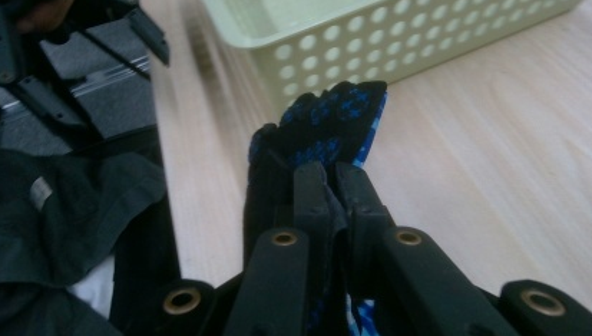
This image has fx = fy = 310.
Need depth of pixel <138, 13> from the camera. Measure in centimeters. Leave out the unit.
22.1

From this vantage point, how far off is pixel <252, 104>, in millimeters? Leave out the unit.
252

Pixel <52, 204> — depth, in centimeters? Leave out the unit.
31.5

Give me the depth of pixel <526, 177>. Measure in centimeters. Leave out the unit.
19.3

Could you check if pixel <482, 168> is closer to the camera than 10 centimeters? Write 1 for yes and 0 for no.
0

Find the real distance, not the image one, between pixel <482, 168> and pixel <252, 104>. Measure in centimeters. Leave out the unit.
17.2

